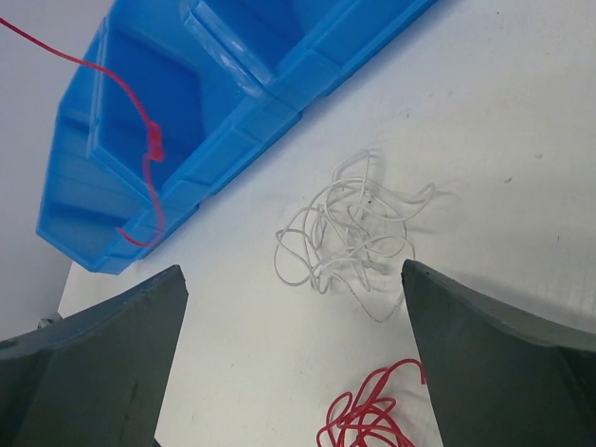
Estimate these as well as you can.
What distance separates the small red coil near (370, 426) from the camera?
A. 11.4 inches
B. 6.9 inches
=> B.
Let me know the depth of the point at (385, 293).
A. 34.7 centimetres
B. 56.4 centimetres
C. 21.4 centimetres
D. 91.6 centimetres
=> C.
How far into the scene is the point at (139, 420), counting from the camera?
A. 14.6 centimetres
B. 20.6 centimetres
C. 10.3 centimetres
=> C.
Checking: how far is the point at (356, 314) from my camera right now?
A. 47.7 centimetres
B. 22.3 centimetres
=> B.
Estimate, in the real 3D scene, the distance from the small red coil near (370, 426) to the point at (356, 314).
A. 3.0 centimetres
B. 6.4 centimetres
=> B.
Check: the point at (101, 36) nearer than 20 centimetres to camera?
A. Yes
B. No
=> B.
